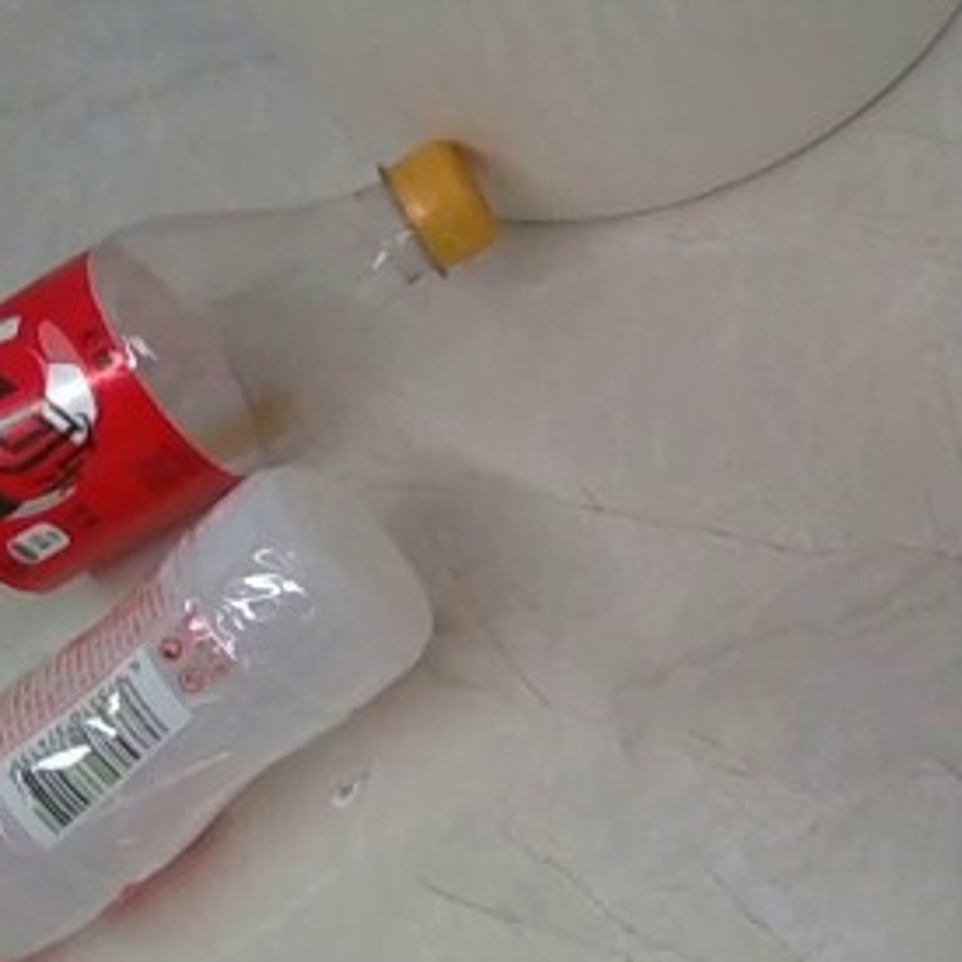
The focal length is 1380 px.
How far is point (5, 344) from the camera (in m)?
0.330
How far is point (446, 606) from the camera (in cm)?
34.4
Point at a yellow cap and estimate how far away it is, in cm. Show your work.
Position in the image: (435, 190)
Edge pixels: (416, 149), (469, 255)
Span in pixels = sqrt((469 - 416)**2 + (255 - 149)**2) = 119 px
Actual span ~ 2.9 cm
Distance = focal length * actual span / span in pixels = 1380 * 2.9 / 119 = 33.6 cm
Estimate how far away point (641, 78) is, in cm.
32.8
